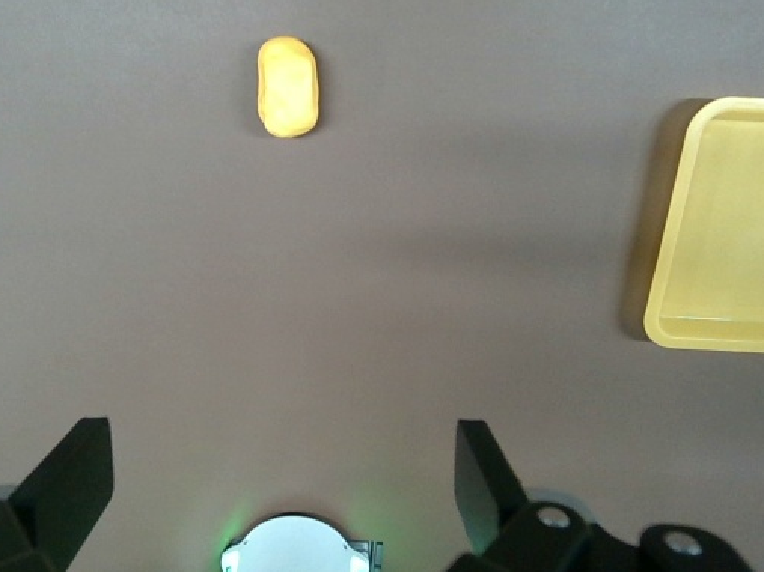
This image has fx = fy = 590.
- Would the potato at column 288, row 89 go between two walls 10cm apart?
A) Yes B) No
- A)
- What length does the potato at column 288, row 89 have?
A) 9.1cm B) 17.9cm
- A)
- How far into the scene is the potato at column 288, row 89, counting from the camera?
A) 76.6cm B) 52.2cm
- B)
